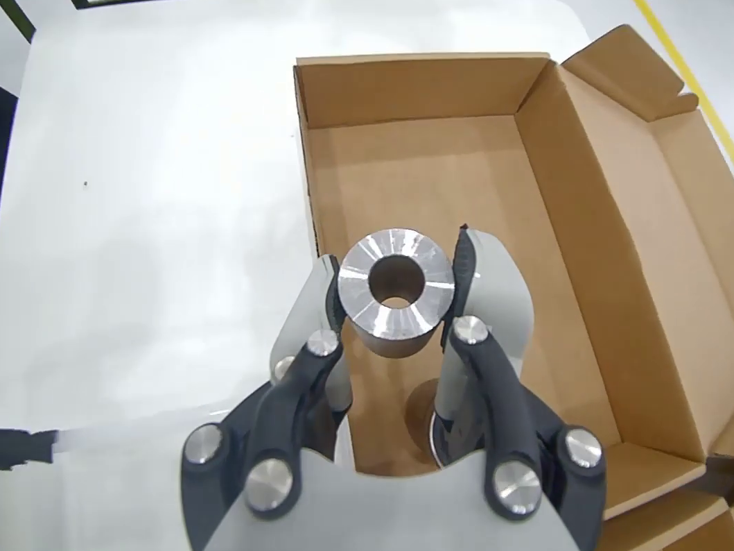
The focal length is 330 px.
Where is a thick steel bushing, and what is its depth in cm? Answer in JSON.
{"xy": [360, 284], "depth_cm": 11.1}
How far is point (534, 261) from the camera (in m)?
0.281
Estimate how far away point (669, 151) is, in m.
0.363
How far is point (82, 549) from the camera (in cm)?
17.9
